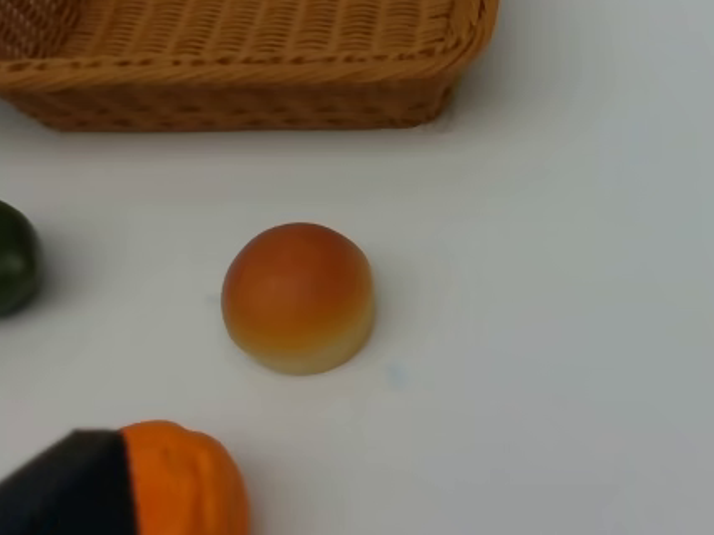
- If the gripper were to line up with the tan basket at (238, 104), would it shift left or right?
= left
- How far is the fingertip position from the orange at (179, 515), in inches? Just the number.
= 10.1
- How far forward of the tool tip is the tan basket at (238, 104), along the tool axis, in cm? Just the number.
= 42.3
